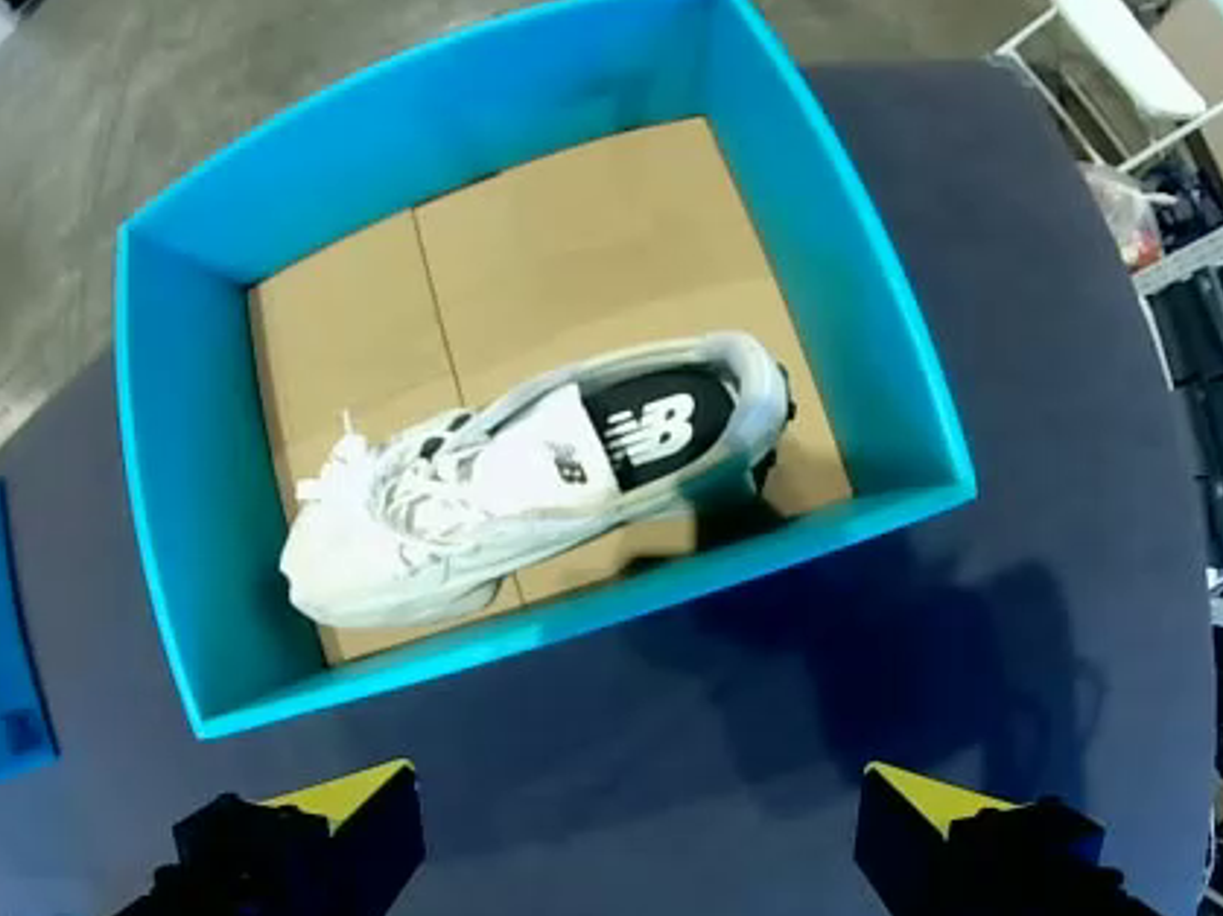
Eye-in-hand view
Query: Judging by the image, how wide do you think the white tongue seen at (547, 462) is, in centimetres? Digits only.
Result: 4.5
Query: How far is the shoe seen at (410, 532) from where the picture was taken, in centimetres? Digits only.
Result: 27.5
